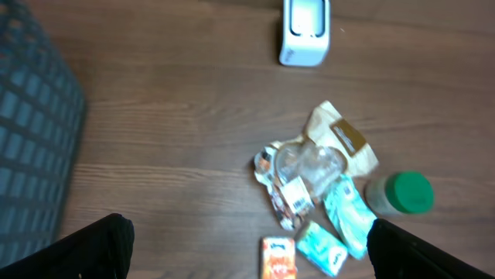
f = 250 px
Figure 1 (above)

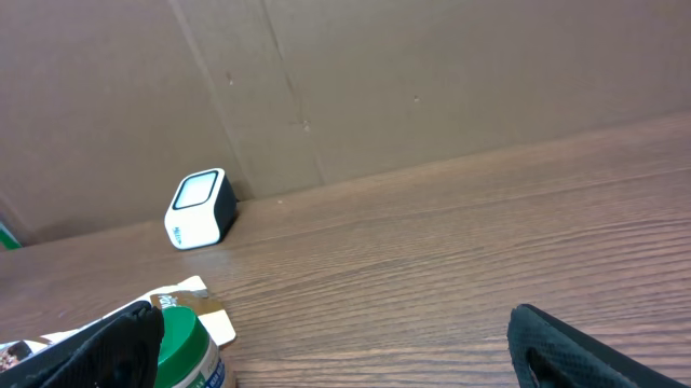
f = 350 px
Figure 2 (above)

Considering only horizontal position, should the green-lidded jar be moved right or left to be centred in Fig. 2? Right.
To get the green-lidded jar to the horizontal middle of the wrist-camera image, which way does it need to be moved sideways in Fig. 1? Left.
